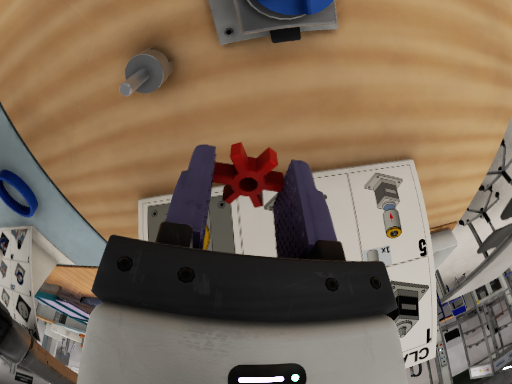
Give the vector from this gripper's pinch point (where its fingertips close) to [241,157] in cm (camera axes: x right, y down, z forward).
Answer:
(-0.2, -0.9, -1.8)

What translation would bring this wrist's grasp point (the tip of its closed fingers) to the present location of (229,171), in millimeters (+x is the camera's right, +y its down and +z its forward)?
(-9, -4, -6)

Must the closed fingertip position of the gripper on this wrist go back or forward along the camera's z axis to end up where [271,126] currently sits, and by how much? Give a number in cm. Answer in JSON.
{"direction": "forward", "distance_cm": 13.1}

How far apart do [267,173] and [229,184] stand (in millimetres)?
21

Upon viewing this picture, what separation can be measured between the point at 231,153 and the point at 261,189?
26 mm

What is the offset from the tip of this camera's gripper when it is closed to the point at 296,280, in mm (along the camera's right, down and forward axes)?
(17, 33, -66)

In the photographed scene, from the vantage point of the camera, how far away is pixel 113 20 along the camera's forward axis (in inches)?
6.31

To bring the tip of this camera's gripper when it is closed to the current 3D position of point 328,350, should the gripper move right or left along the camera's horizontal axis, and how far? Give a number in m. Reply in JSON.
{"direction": "right", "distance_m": 0.024}

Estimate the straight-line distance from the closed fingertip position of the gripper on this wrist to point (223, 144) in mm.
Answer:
159

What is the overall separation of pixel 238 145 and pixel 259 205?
0.038 metres

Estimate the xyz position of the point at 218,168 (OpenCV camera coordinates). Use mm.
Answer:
(-20, -13, 125)

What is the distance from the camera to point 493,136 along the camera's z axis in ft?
0.828

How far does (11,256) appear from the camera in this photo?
0.390 m

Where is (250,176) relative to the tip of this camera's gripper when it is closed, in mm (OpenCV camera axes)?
(2, -1, -10)

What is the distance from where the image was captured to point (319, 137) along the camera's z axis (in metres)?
0.273

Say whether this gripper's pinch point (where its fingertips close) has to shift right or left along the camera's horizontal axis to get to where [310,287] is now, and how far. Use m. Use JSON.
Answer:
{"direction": "right", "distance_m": 0.021}

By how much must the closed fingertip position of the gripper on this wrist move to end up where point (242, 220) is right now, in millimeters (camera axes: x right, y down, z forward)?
(-13, 44, 175)

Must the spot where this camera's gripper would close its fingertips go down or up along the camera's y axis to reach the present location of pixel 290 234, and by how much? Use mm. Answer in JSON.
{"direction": "down", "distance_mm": 27}

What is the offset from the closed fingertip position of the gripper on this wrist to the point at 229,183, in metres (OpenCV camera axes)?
(-0.009, 0.003, -0.007)

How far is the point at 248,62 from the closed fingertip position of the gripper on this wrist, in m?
0.143
